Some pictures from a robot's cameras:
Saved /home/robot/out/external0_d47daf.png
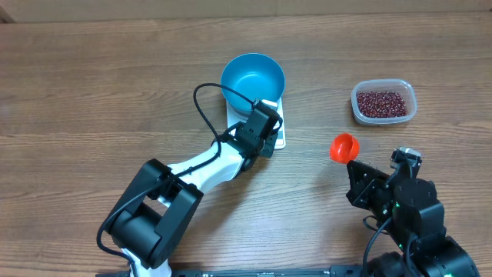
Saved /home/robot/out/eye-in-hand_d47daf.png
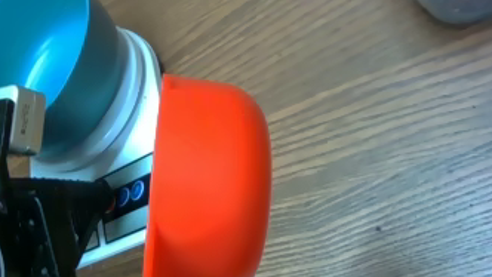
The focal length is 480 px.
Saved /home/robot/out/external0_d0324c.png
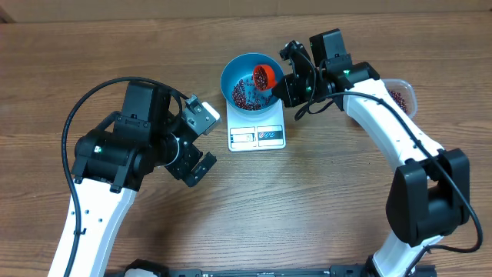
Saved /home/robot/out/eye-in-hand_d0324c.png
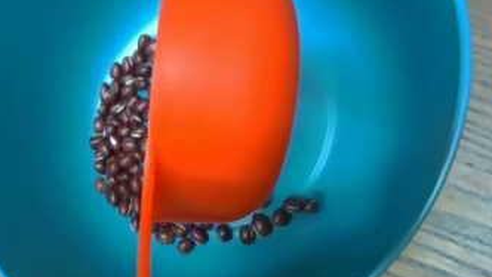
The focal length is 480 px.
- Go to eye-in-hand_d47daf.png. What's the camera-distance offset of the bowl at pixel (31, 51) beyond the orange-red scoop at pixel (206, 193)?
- Close to 34.0cm.
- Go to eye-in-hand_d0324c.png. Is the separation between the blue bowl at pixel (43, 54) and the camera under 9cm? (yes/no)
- no
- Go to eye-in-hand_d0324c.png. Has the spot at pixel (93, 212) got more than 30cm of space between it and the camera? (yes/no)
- no
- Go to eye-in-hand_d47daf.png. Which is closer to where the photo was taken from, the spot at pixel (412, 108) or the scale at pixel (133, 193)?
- I'd say the spot at pixel (412, 108).
